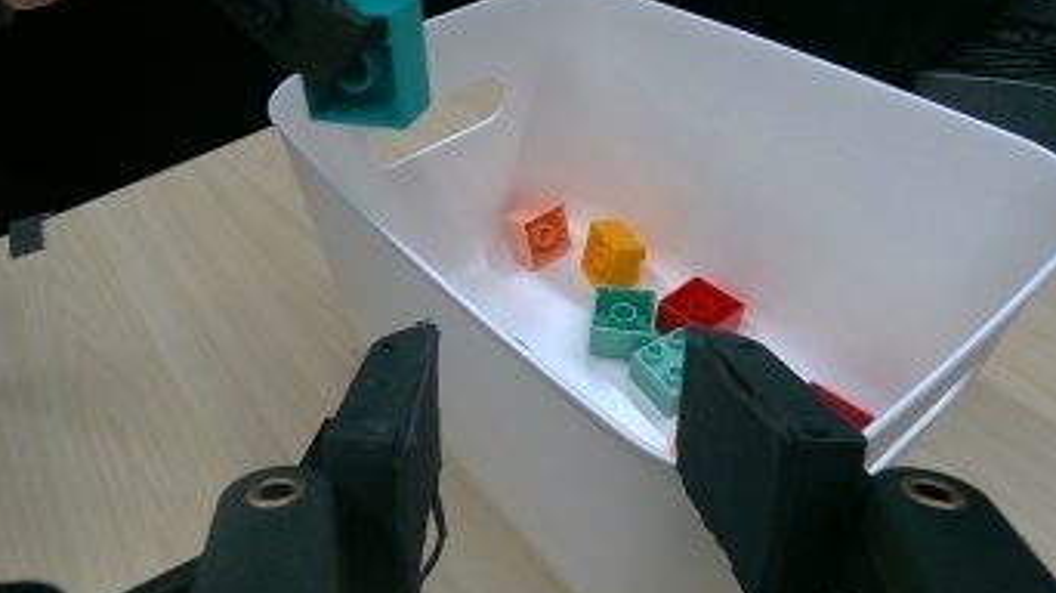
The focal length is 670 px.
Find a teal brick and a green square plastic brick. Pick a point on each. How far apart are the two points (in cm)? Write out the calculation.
Teal brick: at (659, 356), depth: about 32.3 cm
Green square plastic brick: at (625, 307), depth: about 34.6 cm
Offset in the image plane: about 2.7 cm
Depth offset = 34.6 - 32.3 = 2.3 cm
Distance = sqrt(offset in the image plane^2 + depth offset^2) = sqrt(2.7^2 + 2.3^2) = 3.5 cm
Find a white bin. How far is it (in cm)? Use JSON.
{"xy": [866, 211], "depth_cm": 27.0}
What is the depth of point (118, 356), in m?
0.383
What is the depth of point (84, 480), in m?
0.327
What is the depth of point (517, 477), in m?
0.243
